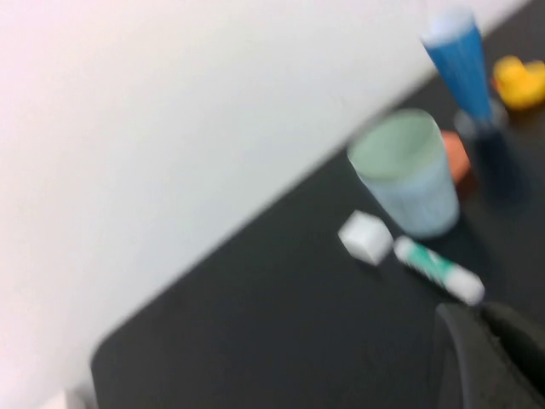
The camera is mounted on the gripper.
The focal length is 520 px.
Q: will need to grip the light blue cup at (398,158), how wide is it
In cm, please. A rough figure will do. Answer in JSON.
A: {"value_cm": 7}
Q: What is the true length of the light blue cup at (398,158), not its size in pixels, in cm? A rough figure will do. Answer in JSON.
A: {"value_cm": 12}
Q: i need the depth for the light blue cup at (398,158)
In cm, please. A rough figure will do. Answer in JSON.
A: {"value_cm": 49}
